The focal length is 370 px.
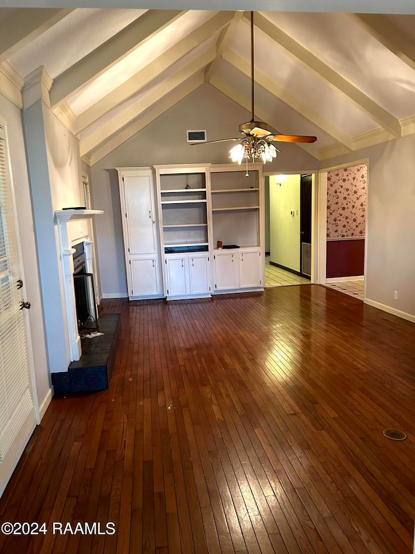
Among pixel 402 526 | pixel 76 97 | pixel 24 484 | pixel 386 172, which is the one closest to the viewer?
pixel 402 526

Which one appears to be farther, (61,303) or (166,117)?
(166,117)

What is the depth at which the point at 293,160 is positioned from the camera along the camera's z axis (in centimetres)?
740

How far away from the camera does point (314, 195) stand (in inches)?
297

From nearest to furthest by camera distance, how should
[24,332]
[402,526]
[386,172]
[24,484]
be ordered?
[402,526], [24,484], [24,332], [386,172]

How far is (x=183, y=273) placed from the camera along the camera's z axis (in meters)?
6.97

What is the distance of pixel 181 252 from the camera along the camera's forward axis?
6922 millimetres

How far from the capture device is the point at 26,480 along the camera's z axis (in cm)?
228

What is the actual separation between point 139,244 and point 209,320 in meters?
2.28

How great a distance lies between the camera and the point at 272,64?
527 cm

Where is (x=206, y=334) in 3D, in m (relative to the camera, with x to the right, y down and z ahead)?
(-0.01, 0.77, 4.99)

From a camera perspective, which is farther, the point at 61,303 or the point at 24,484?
the point at 61,303

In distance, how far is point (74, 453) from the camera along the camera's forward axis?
2.54 meters

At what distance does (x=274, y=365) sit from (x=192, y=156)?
475 centimetres

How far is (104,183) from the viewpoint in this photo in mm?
7105

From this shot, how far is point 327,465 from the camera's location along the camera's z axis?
7.63ft

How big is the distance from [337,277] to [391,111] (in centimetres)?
387

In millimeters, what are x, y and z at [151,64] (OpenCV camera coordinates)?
(-682, -2577, 4465)

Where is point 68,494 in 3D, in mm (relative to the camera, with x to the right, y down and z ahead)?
(-819, 1279, 2162)

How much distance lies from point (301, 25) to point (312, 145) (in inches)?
126

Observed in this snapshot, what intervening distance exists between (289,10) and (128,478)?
8.70 feet

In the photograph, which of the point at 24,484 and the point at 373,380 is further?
the point at 373,380

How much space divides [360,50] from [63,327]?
165 inches
